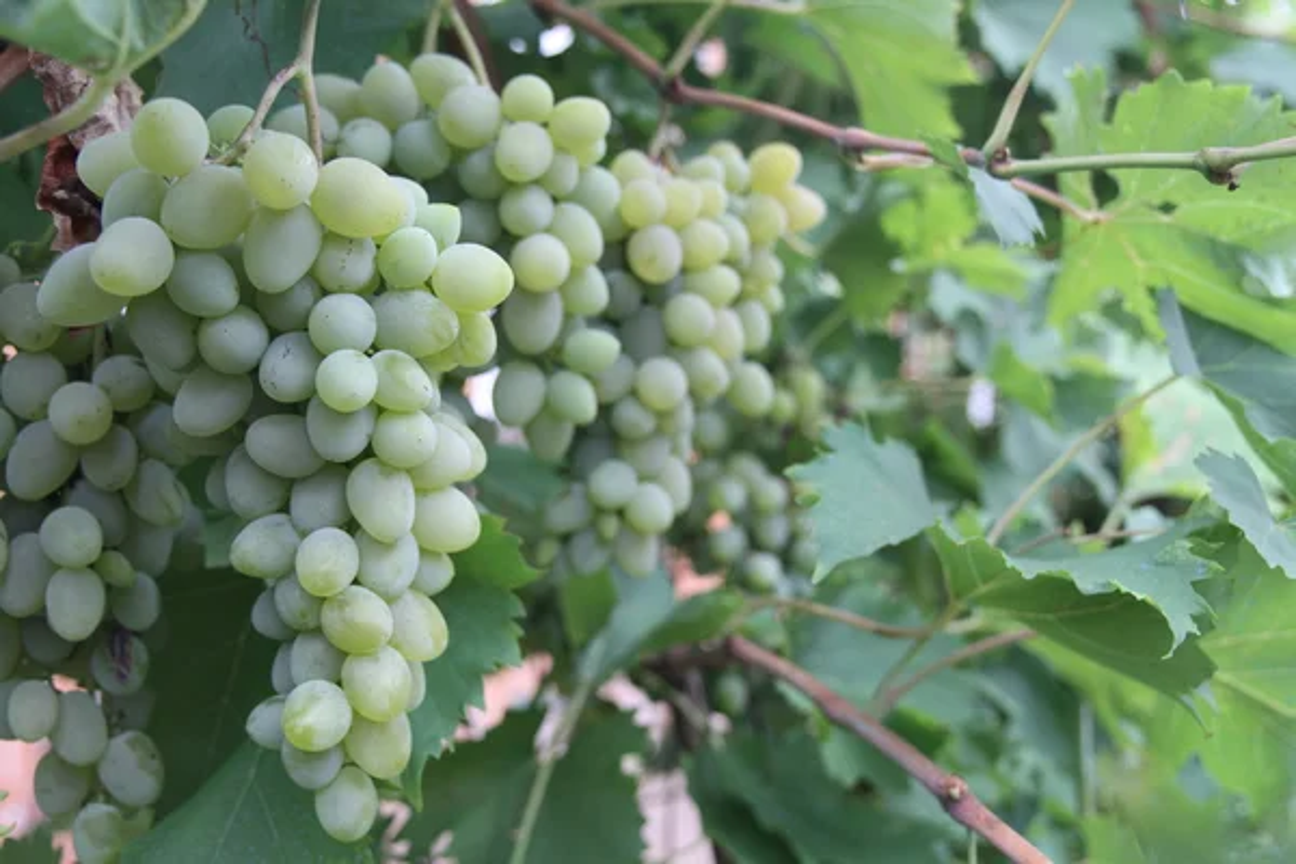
The camera is separated from the green leaf at (1096,601) by 49.7 centimetres.
The green grape at (357,199) appears at a camera distance of 41.2 centimetres.
The camera depth at the shaded leaf at (862,495) is 53.2 centimetres.
